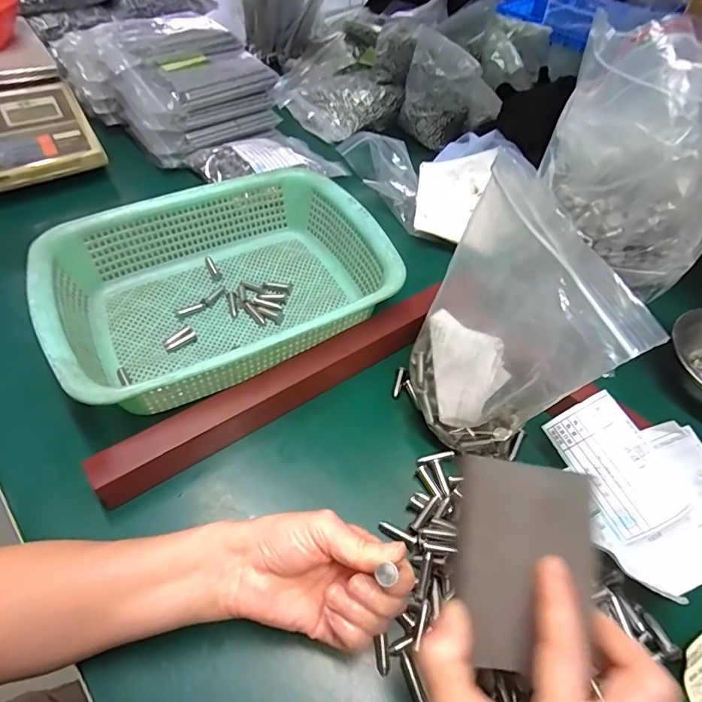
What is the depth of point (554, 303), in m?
0.294
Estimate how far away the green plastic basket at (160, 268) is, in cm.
43.4
